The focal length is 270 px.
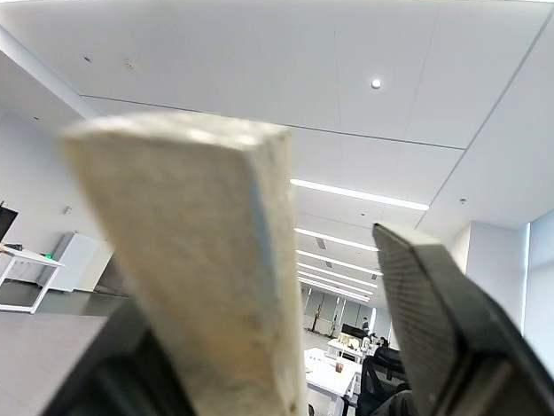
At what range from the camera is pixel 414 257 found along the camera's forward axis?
67mm

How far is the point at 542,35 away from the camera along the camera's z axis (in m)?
1.33

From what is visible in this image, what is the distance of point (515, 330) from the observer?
0.168ft

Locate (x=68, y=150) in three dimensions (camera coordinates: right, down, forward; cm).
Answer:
(-3.2, -0.9, 4.3)

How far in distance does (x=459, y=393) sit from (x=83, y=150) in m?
0.08

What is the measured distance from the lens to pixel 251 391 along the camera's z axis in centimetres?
6.3

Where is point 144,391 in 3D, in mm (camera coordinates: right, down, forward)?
(-26, 36, 52)

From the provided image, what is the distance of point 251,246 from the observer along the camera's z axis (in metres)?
0.05

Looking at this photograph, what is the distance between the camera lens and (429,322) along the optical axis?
2.41 inches

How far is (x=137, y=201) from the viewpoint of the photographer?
0.165ft

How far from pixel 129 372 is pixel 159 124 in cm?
4.6

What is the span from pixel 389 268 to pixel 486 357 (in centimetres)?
3.5

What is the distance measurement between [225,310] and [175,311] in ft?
0.03

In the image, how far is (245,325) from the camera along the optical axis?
0.06 m

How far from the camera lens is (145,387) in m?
0.05

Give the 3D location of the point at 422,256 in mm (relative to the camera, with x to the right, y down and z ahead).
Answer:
(37, 12, 67)

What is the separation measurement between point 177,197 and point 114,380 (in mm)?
36
